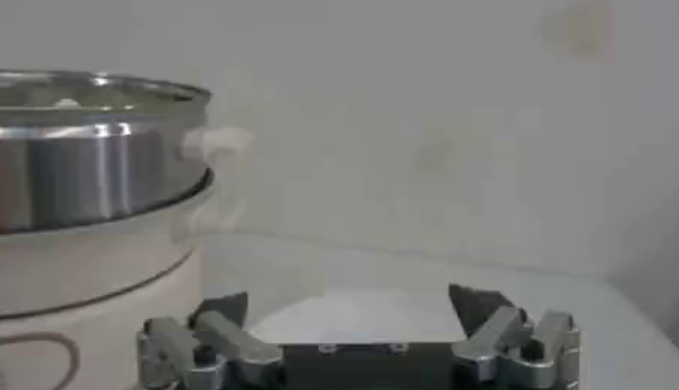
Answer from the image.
further back: the steamer located at (15,244) or pixel (631,310) = pixel (631,310)
pixel (501,179) camera distance = 650 millimetres
greater camera distance (pixel (355,162), pixel (3,242)) = pixel (355,162)
distance from camera to pixel (420,215) = 676 millimetres
depth to pixel (388,85) = 633 millimetres
camera depth of pixel (673,132) = 609 millimetres
pixel (355,162) / the steamer located at (15,244) distance = 442 millimetres
